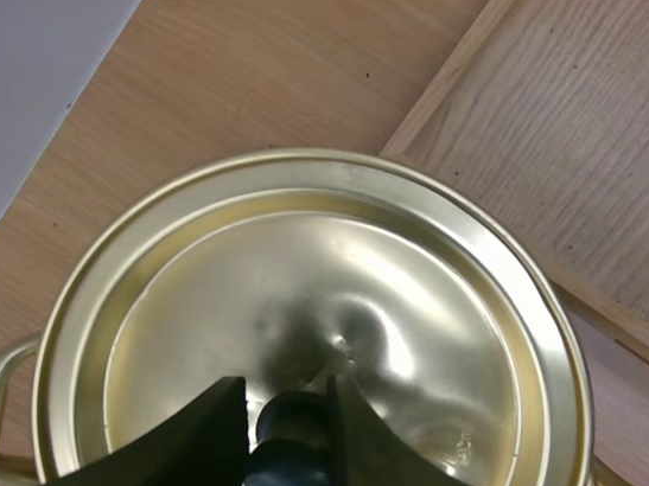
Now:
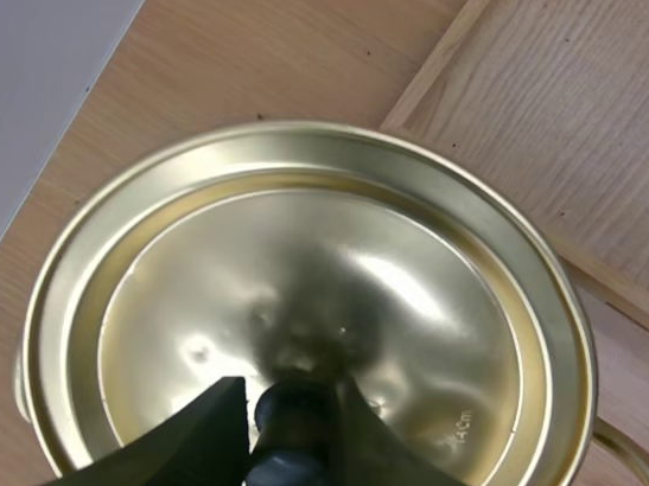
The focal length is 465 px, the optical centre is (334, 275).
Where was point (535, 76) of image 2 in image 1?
[542, 103]
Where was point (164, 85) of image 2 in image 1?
[151, 103]
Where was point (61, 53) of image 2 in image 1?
[41, 67]
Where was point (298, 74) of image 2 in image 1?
[293, 94]
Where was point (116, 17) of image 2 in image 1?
[102, 30]
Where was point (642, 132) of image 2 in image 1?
out of view
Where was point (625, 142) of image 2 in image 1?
[635, 174]
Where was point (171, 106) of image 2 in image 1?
[158, 125]
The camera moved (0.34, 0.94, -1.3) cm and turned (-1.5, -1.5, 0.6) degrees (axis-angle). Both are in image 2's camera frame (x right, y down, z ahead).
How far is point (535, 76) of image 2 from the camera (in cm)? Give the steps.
In image 1: (542, 103)
Lens distortion: small
Without the rotation = (542, 103) rotated by (1.5, 1.5, -0.6) degrees = (557, 85)
Parallax in x = 557 - 535 = 22 px
Pixels from centre = 557 - 334 = 223 px
Depth = (focal length × move right - pixels from centre × move ahead) / parallax = (465 × 0.34 - 223 × (-1.3)) / 22 = (158.1 - (-289.9)) / 22 = 448 / 22 = 20.4 cm
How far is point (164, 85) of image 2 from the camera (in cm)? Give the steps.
In image 1: (151, 103)
Lens distortion: small
Without the rotation = (151, 103) rotated by (1.5, 1.5, -0.6) degrees = (161, 93)
Parallax in y = 93 - 85 = 8 px, too small to triangulate
Depth ≈ 24.2 cm
